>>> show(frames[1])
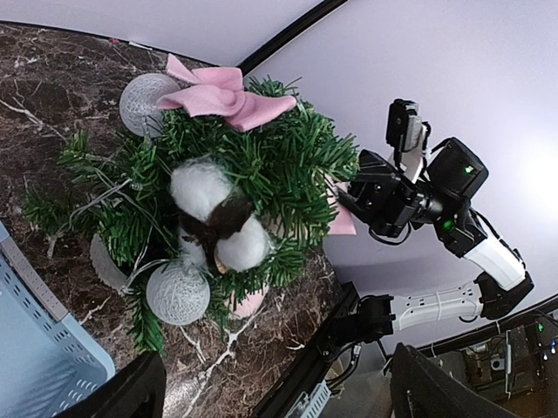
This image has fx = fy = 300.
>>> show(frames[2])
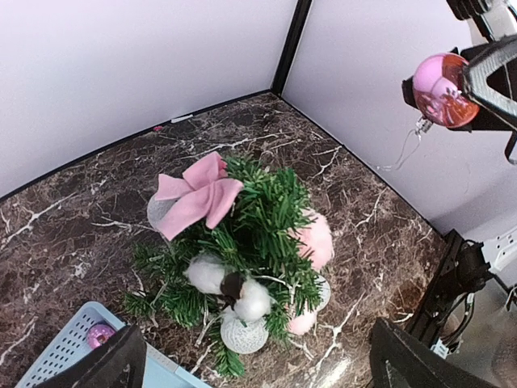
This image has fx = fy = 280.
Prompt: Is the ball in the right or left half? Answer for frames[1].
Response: Left.

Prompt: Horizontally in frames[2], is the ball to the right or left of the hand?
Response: Right.

